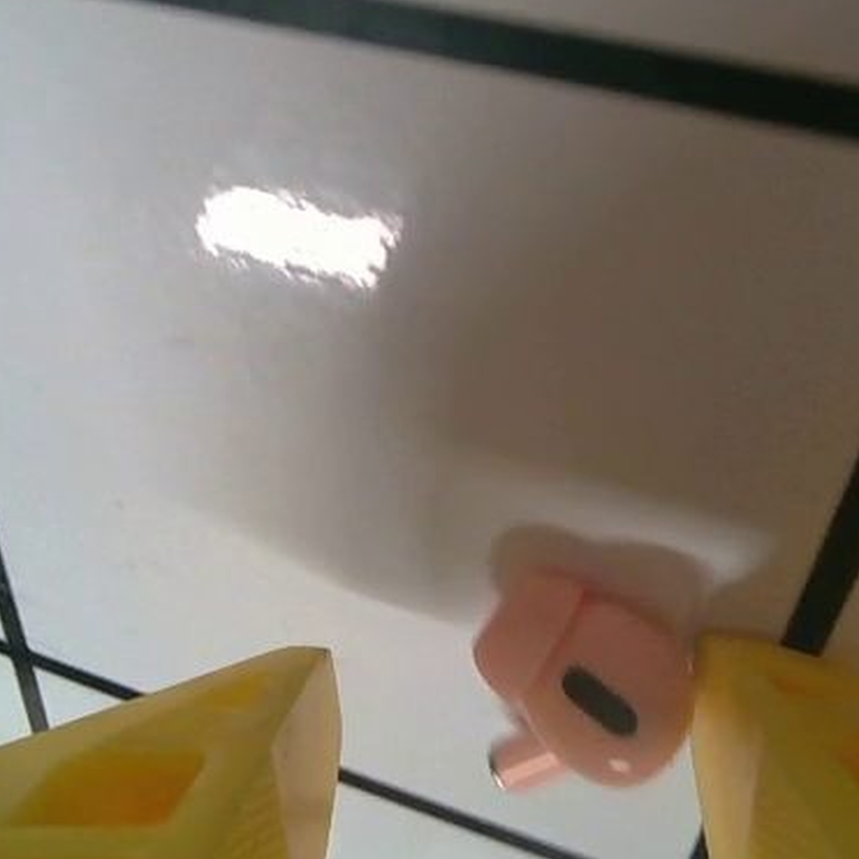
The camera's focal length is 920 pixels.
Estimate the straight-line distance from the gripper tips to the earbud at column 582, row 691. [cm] Roughly 0.8 cm.
